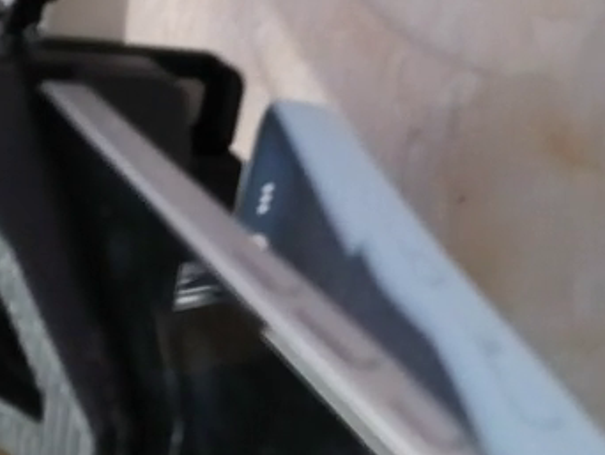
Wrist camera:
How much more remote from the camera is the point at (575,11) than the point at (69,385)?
2.8 centimetres
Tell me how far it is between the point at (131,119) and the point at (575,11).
7.8 centimetres
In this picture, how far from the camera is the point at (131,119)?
15.7 centimetres
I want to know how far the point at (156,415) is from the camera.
10.8 centimetres
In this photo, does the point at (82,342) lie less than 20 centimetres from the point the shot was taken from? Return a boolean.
True
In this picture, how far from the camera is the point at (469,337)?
8.7 centimetres
